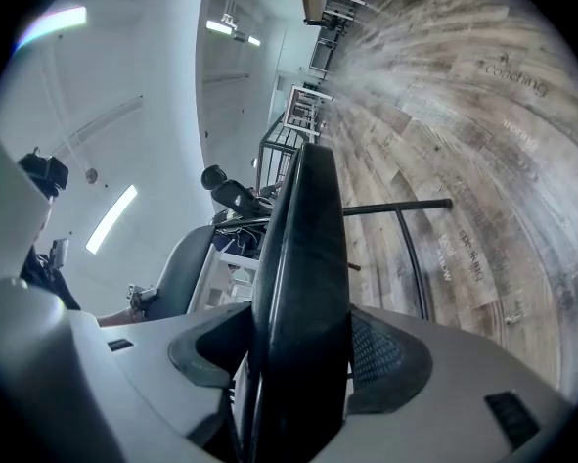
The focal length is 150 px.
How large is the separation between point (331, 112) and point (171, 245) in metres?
5.607

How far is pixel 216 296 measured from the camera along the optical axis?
0.820 metres

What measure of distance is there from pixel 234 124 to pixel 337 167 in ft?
19.287

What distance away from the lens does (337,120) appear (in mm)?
1457

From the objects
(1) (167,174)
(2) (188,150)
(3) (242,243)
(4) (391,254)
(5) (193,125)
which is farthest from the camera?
(1) (167,174)

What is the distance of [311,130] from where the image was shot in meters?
2.538

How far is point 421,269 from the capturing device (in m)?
0.331

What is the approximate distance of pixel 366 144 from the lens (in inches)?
30.14

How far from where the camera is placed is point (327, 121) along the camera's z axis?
6.763 feet

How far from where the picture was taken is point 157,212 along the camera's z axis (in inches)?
128.99

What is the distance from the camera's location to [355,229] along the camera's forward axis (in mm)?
744

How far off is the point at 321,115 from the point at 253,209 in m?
3.152

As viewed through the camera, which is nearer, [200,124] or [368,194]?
[368,194]

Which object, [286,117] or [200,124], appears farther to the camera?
[286,117]

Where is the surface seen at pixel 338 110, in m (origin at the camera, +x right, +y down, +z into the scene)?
(0.617, -1.532, 1.492)

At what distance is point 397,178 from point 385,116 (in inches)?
16.54

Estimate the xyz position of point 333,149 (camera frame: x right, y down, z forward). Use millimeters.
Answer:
(480, -886, 1428)

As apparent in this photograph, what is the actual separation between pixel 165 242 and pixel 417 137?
5572mm

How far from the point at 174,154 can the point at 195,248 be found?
11.314 ft

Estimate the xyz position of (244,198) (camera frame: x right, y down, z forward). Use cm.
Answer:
(-39.1, -28.8, 124.0)

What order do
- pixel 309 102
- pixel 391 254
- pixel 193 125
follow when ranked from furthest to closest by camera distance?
1. pixel 309 102
2. pixel 193 125
3. pixel 391 254

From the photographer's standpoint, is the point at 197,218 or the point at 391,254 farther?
the point at 197,218

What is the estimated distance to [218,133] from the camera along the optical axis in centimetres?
452.2
